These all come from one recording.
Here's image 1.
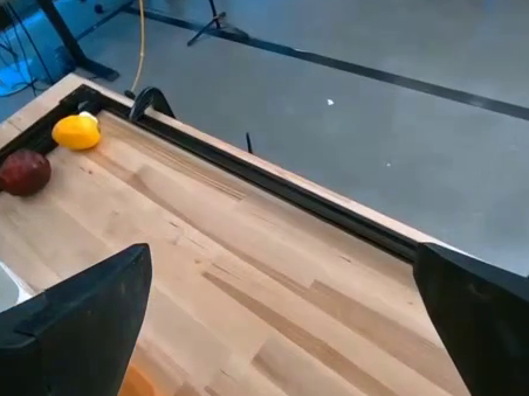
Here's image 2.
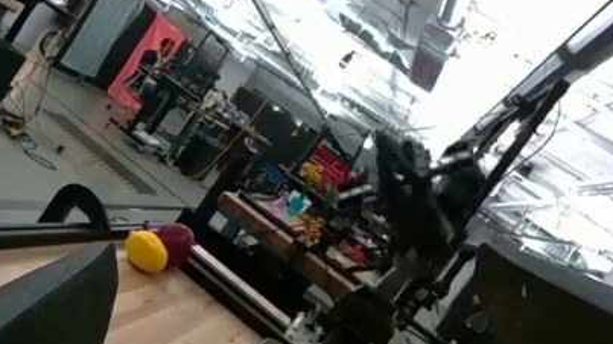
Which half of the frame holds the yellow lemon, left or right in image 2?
left
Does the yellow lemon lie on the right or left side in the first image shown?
left
